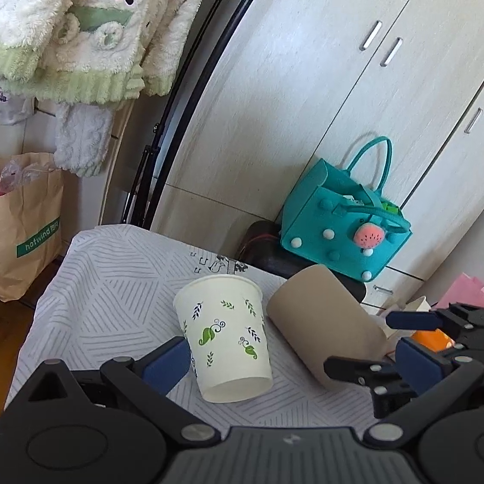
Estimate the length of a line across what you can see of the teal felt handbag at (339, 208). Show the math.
Actual size ≈ 30.7 cm
Endpoints: (329, 164), (355, 279)
Apparent size = √((355 − 329)² + (279 − 164)²) = 118 px
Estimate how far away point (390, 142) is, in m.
0.77
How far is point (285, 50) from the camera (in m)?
0.63
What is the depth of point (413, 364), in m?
0.12
